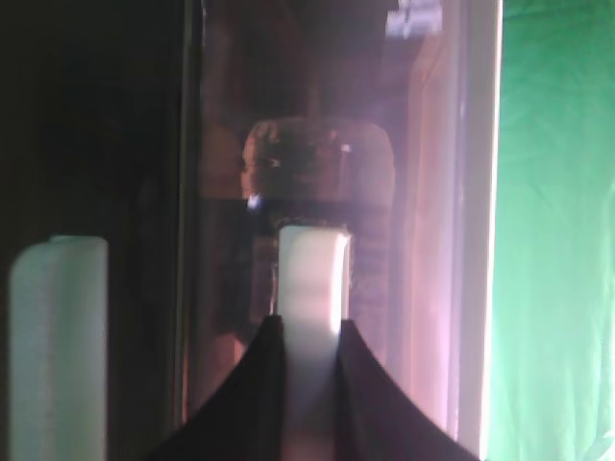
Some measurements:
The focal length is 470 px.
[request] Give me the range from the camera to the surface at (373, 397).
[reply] Its depth is about 0.081 metres.
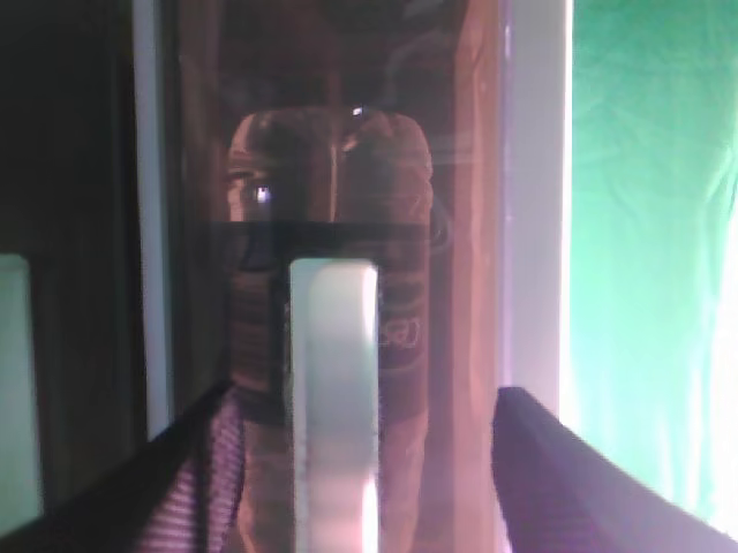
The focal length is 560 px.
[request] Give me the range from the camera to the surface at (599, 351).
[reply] Its depth is about 0.327 metres.
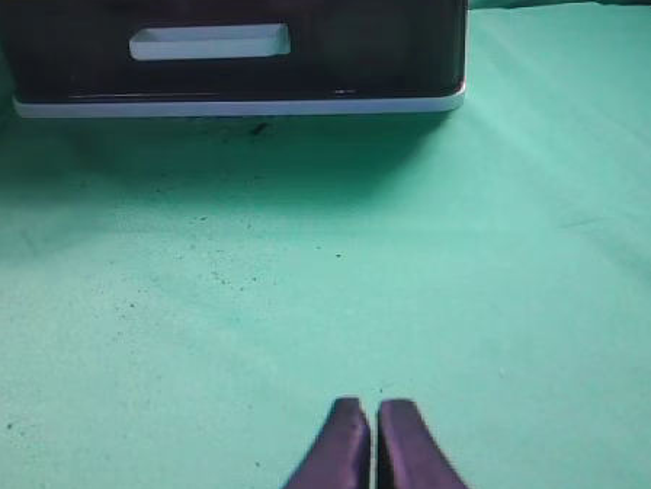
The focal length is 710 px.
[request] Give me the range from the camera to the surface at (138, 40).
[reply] Its depth is about 0.466 metres.
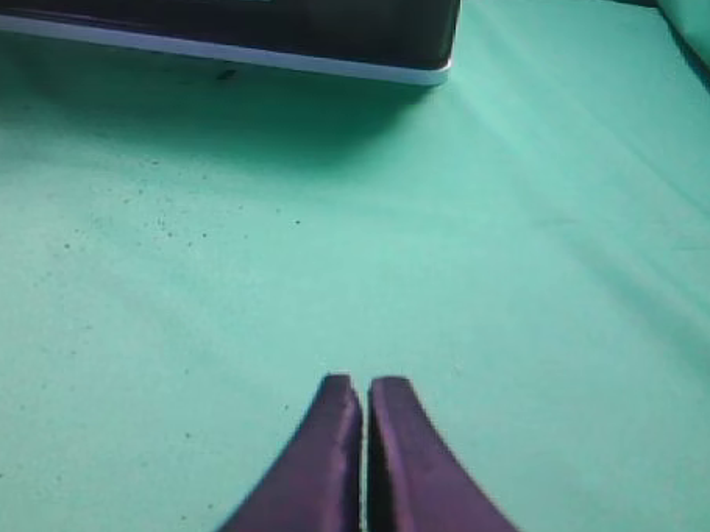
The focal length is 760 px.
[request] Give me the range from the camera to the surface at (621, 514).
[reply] Its depth is about 0.267 metres.
